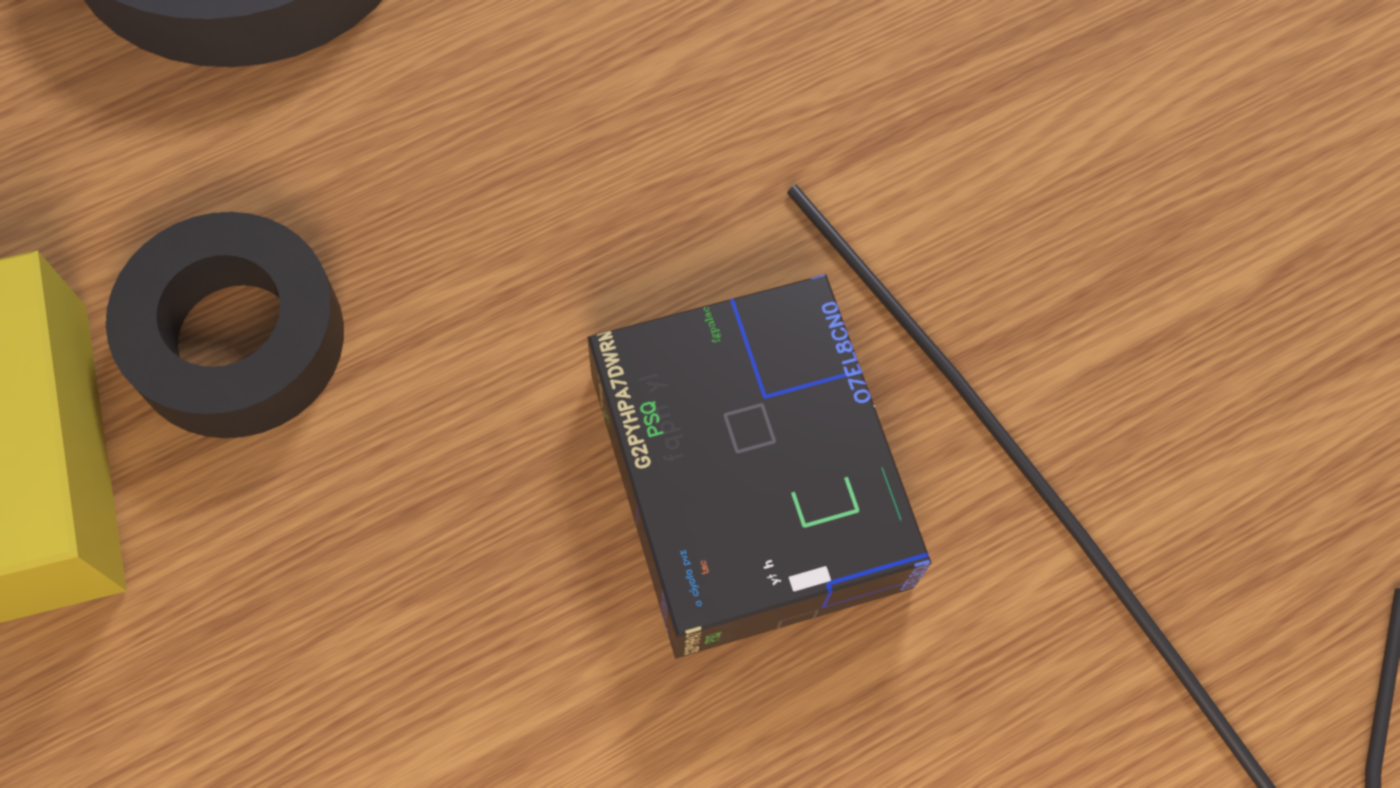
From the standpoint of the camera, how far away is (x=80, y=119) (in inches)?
16.84

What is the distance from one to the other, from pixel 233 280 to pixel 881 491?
0.187 m

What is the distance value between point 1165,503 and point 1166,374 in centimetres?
3.8

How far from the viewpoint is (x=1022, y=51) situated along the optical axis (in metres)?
0.446

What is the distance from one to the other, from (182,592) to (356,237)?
0.109m

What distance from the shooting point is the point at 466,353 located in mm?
405

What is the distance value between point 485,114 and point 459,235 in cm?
4.0

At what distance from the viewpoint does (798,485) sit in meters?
0.365

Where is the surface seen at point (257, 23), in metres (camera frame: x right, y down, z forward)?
(-0.126, -0.105, 0.419)

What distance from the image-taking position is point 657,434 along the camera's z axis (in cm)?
36.8

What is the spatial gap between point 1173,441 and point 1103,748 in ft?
0.284

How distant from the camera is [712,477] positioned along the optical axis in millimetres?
365

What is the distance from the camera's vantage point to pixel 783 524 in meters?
0.361

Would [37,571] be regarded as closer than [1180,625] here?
Yes

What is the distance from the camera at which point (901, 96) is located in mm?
439

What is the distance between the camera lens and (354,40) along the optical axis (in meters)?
0.440

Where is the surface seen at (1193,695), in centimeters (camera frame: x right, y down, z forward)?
(12.5, 7.7, 37.5)

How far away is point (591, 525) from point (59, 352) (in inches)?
5.54

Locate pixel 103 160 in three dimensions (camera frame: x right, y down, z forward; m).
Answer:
(-0.171, -0.067, 0.423)

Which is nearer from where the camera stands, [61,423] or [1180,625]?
[61,423]
